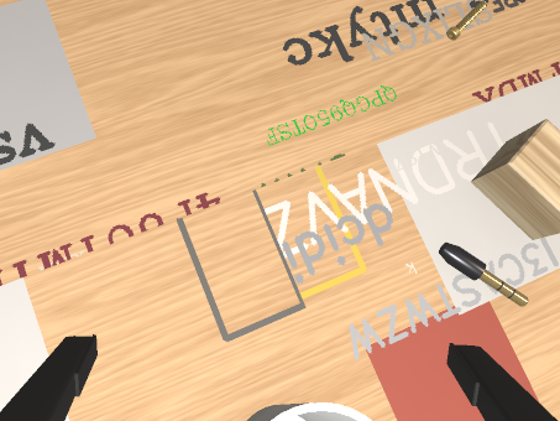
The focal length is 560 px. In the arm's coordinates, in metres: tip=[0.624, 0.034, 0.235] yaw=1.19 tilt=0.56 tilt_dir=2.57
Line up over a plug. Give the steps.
Plug: at (479, 271)
Where the gripper would land: (220, 341)
Error right in the image ≈ 0.139 m
Error up in the image ≈ 0.040 m
Image right, in the arm's axes = (cos(yaw), sin(yaw)) = (cos(1.19), sin(1.19)) = (0.372, 0.928)
Image up, in the arm's axes = (-sin(yaw), cos(yaw)) = (-0.928, 0.372)
Move = error right × image right + error up × image up = 0.139 × (0.372, 0.928) + 0.040 × (-0.928, 0.372) = (0.015, 0.144) m
New position = tip + move = (0.624, 0.034) + (0.015, 0.144) = (0.639, 0.178) m
Distance to move = √(0.015² + 0.144²) = 0.145 m
Lined up already (within 0.02 m)? 0.145 ≥ 0.02, so no
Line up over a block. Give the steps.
Block: at (543, 181)
Where the gripper would land: (220, 341)
Error right in the image ≈ 0.163 m
Error up in the image ≈ 0.083 m
Image right, in the arm's axes = (cos(yaw), sin(yaw)) = (cos(1.19), sin(1.19)) = (0.372, 0.928)
Image up, in the arm's axes = (-sin(yaw), cos(yaw)) = (-0.928, 0.372)
Move = error right × image right + error up × image up = 0.163 × (0.372, 0.928) + 0.083 × (-0.928, 0.372) = (-0.016, 0.182) m
New position = tip + move = (0.624, 0.034) + (-0.016, 0.182) = (0.608, 0.216) m
Distance to move = √((-0.016)² + 0.182²) = 0.183 m
Lined up already (within 0.02 m)? 0.183 ≥ 0.02, so no
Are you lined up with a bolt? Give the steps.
Bolt: at (465, 21)
Where the gripper would land: (220, 341)
Error right in the image ≈ 0.149 m
Error up in the image ≈ 0.195 m
Image right, in the arm's axes = (cos(yaw), sin(yaw)) = (cos(1.19), sin(1.19)) = (0.372, 0.928)
Image up, in the arm's axes = (-sin(yaw), cos(yaw)) = (-0.928, 0.372)
Move = error right × image right + error up × image up = 0.149 × (0.372, 0.928) + 0.195 × (-0.928, 0.372) = (-0.126, 0.211) m
New position = tip + move = (0.624, 0.034) + (-0.126, 0.211) = (0.498, 0.245) m
Distance to move = √((-0.126)² + 0.211²) = 0.246 m
Lined up (within 0.02 m)? 0.246 ≥ 0.02, so no
